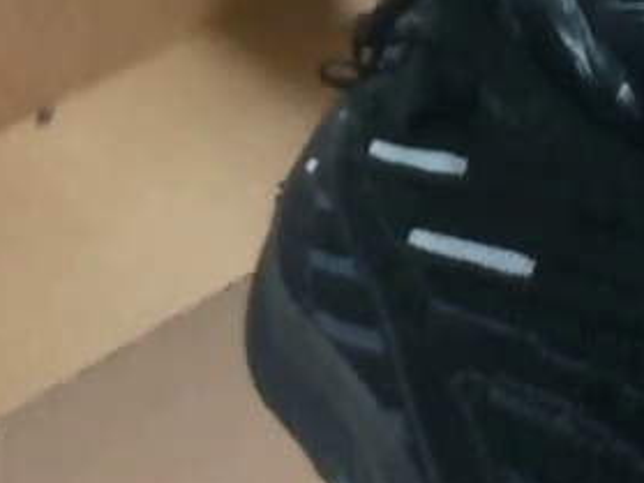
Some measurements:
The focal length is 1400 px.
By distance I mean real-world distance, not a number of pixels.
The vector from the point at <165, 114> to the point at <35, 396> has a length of 26 centimeters.
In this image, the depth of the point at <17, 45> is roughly 51 centimeters.
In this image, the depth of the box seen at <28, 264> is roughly 49 centimeters.
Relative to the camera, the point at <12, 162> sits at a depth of 52 centimeters.
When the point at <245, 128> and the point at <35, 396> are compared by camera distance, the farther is the point at <245, 128>.
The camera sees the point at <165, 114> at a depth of 54 centimeters.
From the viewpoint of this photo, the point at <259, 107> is 54 centimeters away.
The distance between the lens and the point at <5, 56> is 51 centimeters.
